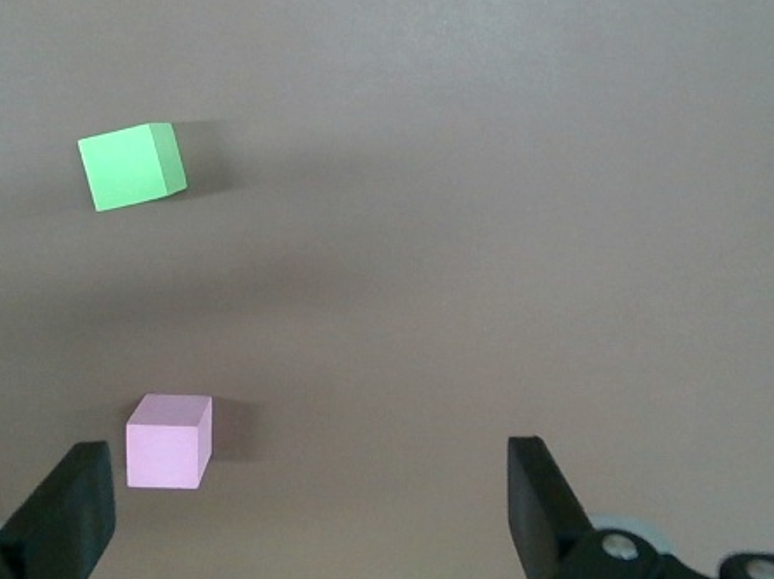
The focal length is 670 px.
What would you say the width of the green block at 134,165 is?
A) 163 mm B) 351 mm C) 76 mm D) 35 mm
C) 76 mm

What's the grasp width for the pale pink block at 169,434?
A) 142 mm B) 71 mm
B) 71 mm

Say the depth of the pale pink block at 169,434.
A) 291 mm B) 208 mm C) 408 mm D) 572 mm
D) 572 mm

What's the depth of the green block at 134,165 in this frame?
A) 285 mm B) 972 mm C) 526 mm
C) 526 mm

